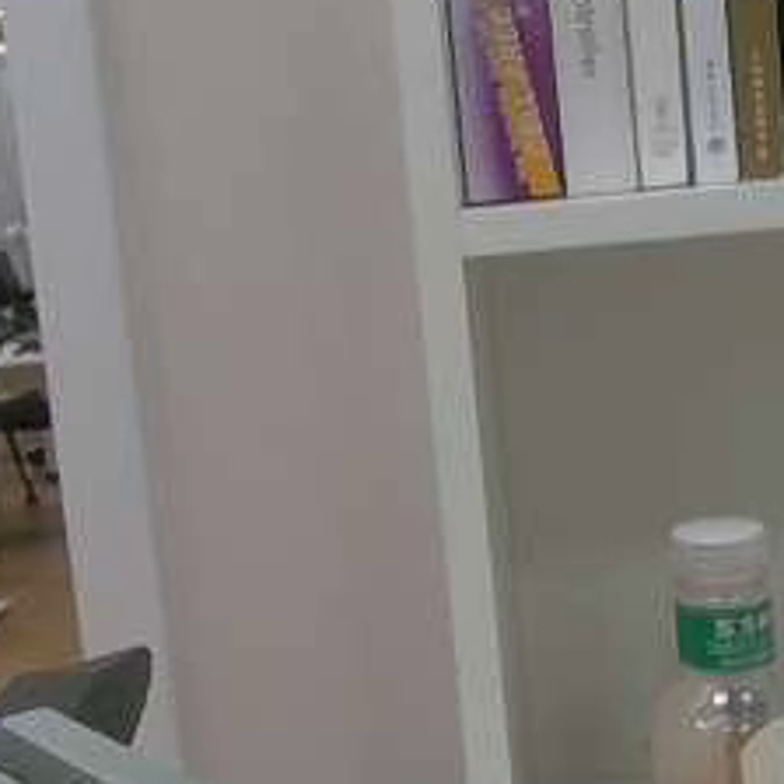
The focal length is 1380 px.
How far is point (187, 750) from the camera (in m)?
0.842
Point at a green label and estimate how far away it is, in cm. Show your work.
Pixel: (722, 635)
Edge pixels: (677, 638), (771, 634)
Size in pixels = √((771 - 677)² + (638 - 634)²) = 94 px
Real size ≈ 3.9 cm
Depth = focal length × real size / size in pixels = 1380 × 3.9 / 94 = 57.3 cm
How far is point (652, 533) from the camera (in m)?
0.787
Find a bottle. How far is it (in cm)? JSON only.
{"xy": [729, 726], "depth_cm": 56.3}
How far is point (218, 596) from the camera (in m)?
0.827
